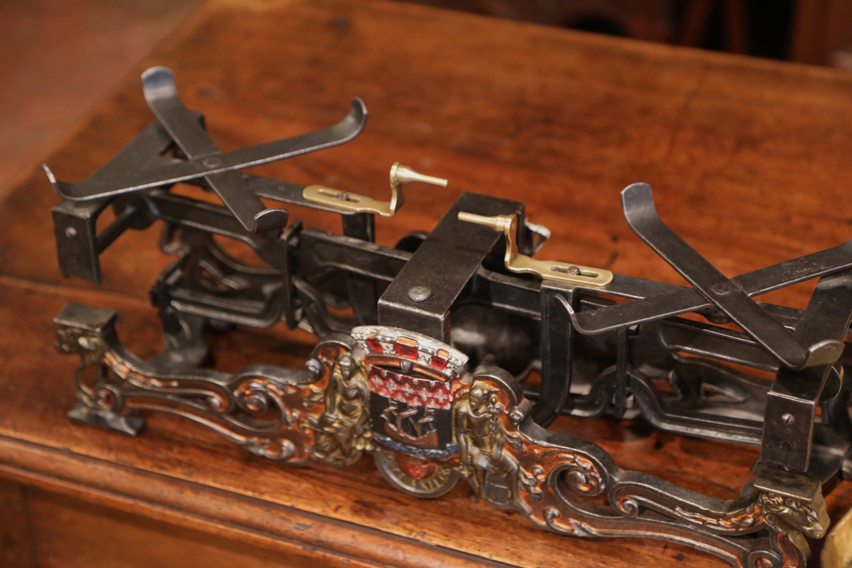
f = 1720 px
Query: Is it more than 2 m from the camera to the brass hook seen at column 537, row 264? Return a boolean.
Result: false
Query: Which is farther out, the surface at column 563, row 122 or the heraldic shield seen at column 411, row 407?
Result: surface at column 563, row 122
